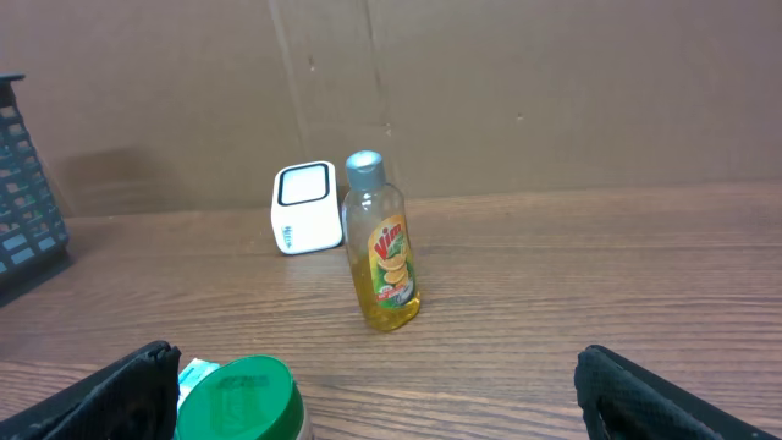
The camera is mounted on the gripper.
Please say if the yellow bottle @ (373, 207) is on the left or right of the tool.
Going by the photo, left.
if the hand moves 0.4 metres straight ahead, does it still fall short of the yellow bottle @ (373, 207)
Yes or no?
no
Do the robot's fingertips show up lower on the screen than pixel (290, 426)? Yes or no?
No.
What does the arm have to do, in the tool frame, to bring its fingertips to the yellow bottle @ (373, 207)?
Move the gripper 0.013 metres left, 0.057 metres down and 0.232 metres forward.
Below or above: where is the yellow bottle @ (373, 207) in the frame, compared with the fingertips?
In the frame, the yellow bottle @ (373, 207) is above the fingertips.
